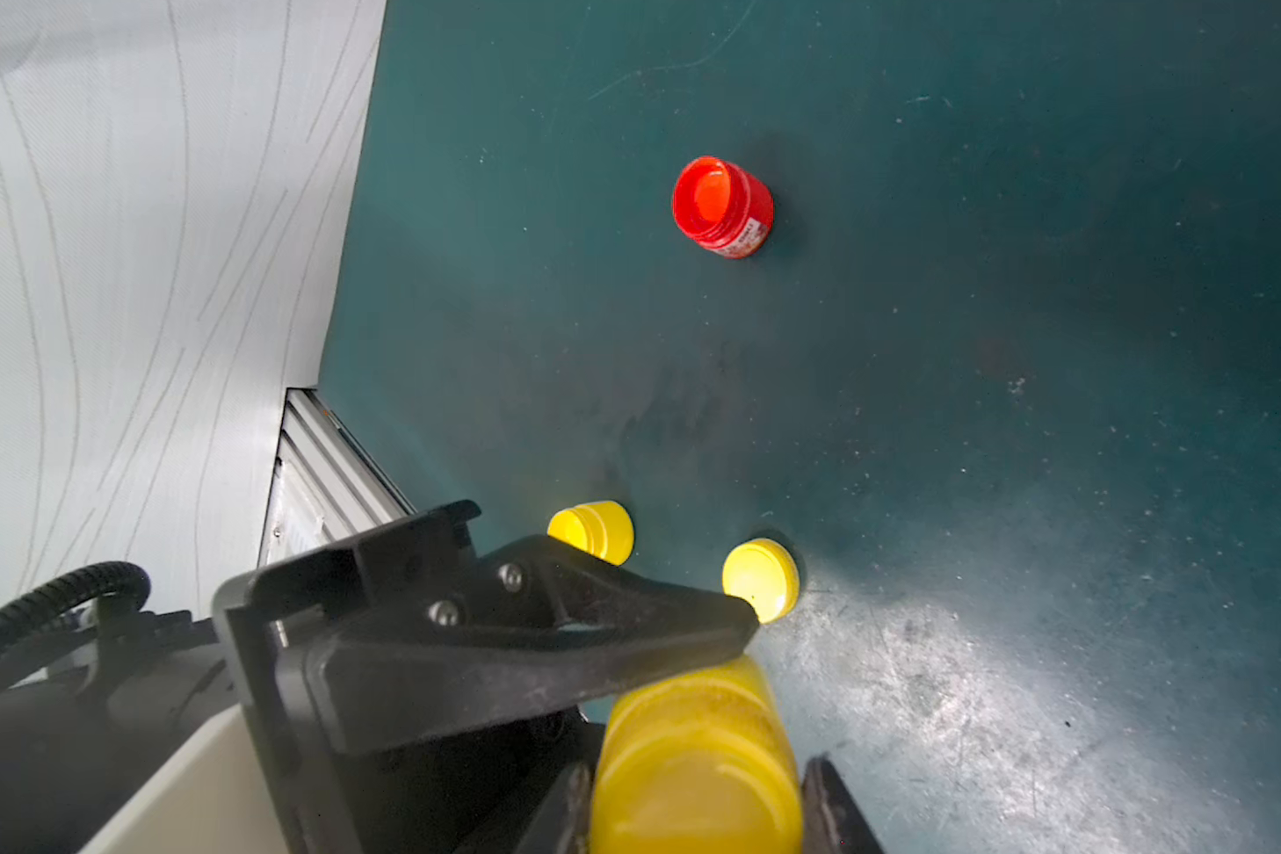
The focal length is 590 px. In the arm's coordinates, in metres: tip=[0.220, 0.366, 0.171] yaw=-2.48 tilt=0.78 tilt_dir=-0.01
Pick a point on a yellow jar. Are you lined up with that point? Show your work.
Yellow jar: at (694, 793)
Going straight down, the gripper lands at: (686, 799)
Error right in the image: about 0.008 m
Error up in the image: about 0.007 m
Image right, in the arm's axes = (cos(yaw), sin(yaw)) = (cos(-2.48), sin(-2.48)) = (-0.789, -0.614)
Image up, in the arm's axes = (-sin(yaw), cos(yaw)) = (0.614, -0.789)
Move = error right * image right + error up * image up = 0.008 * (-0.789, -0.614) + 0.007 * (0.614, -0.789) = (-0.002, -0.010) m
Target = tip + move = (0.220, 0.366) + (-0.002, -0.010) = (0.218, 0.356) m
Length of the move = sqrt((-0.002)^2 + (-0.010)^2) = 0.010 m
Lined up (within 0.02 m)? 0.010 < 0.02, so yes
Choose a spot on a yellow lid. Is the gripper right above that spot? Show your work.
Yellow lid: at (758, 577)
Going straight down, the gripper lands at: (686, 799)
Error right in the image: about -0.074 m (as if seen from straight overhead; perspective puts the point's pixel right of the landing spot)
Error up in the image: about 0.002 m
Image right, in the arm's axes = (cos(yaw), sin(yaw)) = (cos(-2.48), sin(-2.48)) = (-0.789, -0.614)
Image up, in the arm's axes = (-sin(yaw), cos(yaw)) = (0.614, -0.789)
Move = error right * image right + error up * image up = -0.074 * (-0.789, -0.614) + 0.002 * (0.614, -0.789) = (0.060, 0.044) m
Target = tip + move = (0.220, 0.366) + (0.060, 0.044) = (0.280, 0.410) m
Length of the move = sqrt(0.060^2 + 0.044^2) = 0.074 m
Lined up (within 0.02 m)? 0.074 >= 0.02, so no
